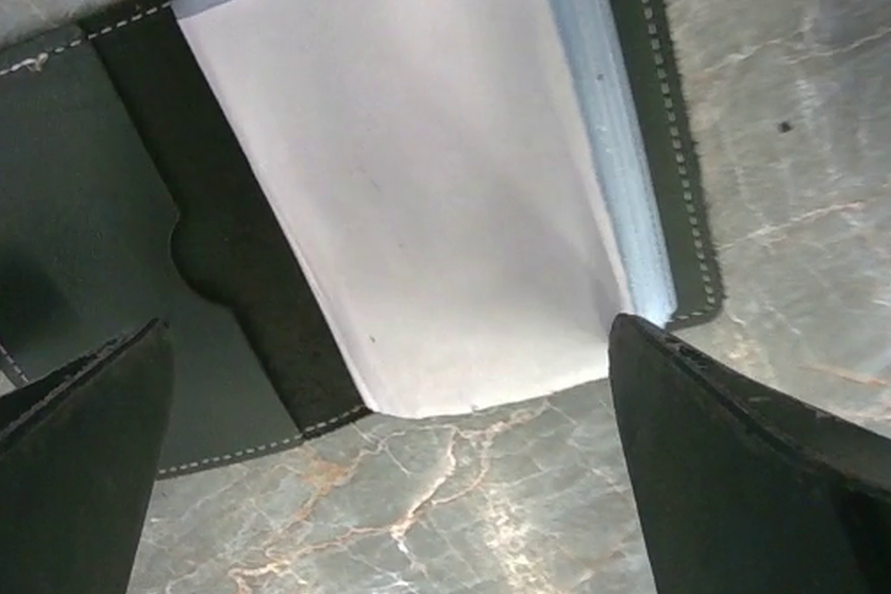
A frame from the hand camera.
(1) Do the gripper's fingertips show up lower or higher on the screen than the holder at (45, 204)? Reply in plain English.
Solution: The gripper's fingertips are lower in the picture.
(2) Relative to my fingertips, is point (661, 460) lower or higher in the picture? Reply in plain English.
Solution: Point (661, 460) is lower in the picture.
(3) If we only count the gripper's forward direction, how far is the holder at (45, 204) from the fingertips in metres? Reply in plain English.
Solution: Roughly 0.027 meters ahead of the tips.
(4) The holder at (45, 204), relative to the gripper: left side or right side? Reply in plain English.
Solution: Confirmed: left.
